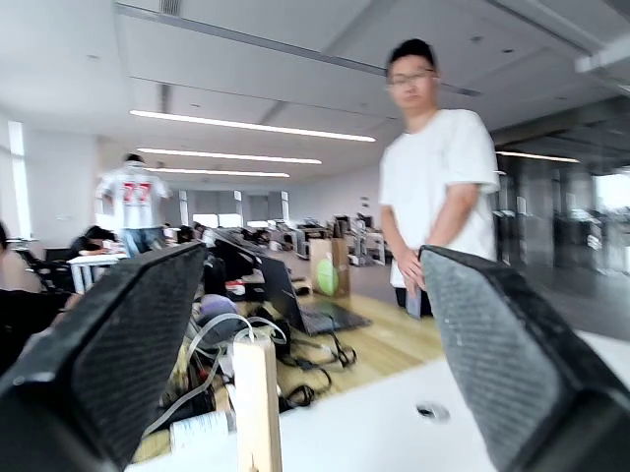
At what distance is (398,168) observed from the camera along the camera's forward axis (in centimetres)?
119.2

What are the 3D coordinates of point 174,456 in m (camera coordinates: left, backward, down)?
(0.209, -0.452, 0.322)

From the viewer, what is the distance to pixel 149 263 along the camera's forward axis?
0.231 feet

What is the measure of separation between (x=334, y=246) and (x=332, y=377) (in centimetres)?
79.5

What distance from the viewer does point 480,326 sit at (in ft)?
0.208

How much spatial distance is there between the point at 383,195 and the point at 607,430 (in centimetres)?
128.6

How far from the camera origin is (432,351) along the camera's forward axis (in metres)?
0.787

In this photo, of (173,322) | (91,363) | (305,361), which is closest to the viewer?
(91,363)

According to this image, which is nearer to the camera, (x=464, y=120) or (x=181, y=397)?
(x=181, y=397)

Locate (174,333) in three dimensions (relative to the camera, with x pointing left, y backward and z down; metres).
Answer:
(0.037, -0.081, 0.024)

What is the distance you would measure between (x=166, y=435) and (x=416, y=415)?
0.428 metres

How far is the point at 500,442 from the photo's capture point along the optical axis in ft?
0.186

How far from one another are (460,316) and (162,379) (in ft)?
0.249

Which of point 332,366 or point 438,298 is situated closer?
point 438,298

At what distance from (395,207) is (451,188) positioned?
0.792ft

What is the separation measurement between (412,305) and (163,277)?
1.112 meters

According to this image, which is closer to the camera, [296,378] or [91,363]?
[91,363]

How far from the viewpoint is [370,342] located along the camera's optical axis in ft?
2.822

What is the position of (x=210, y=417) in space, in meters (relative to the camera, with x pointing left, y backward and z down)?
(0.172, -0.501, 0.291)

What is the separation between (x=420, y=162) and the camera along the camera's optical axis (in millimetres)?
1099

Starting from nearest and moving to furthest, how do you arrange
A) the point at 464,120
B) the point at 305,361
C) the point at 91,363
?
the point at 91,363
the point at 305,361
the point at 464,120

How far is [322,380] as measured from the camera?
0.669m

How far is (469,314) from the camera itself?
6.7 centimetres
